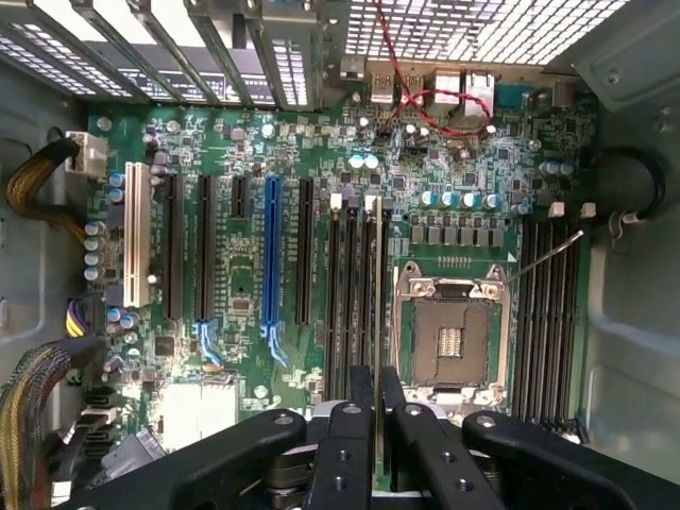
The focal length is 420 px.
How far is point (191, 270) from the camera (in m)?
0.259
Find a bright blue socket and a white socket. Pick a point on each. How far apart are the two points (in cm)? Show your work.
Bright blue socket: pixel (272, 266), depth ≈ 25.5 cm
White socket: pixel (135, 243), depth ≈ 24.2 cm
Offset in the image plane ≈ 7.9 cm
Depth offset = 25.5 - 24.2 = 1.3 cm
Distance = sqrt(offset in the image plane^2 + depth offset^2) = sqrt(7.9^2 + 1.3^2) = 8.0 cm
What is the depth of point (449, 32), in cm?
19.4
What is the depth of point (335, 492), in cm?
7.3
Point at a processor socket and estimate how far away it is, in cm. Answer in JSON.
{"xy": [446, 334], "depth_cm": 26.8}
